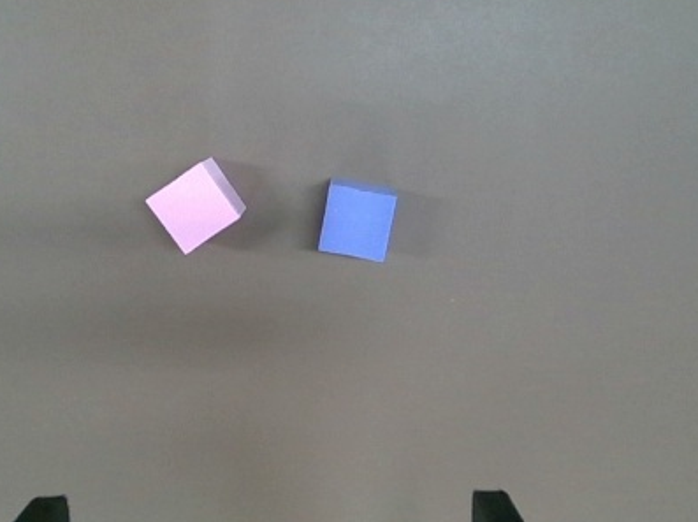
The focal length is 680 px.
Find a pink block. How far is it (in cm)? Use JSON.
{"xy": [197, 206], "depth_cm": 59.6}
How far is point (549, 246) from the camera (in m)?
0.655
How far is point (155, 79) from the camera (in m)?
0.634
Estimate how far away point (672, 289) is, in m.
0.659
